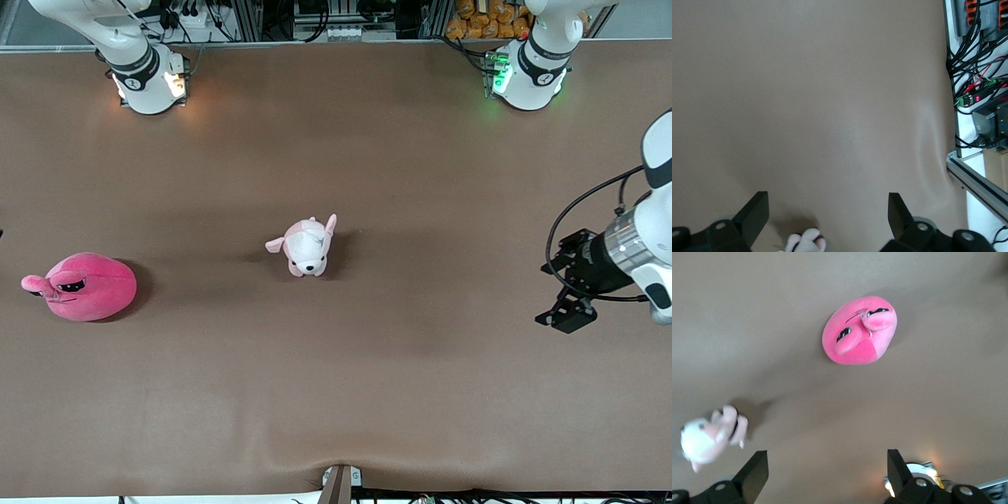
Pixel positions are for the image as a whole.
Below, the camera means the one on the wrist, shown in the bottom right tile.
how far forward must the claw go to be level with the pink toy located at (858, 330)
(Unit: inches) Approximately 9.2 in.
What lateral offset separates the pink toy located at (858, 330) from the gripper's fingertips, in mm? Something like 46 mm right.
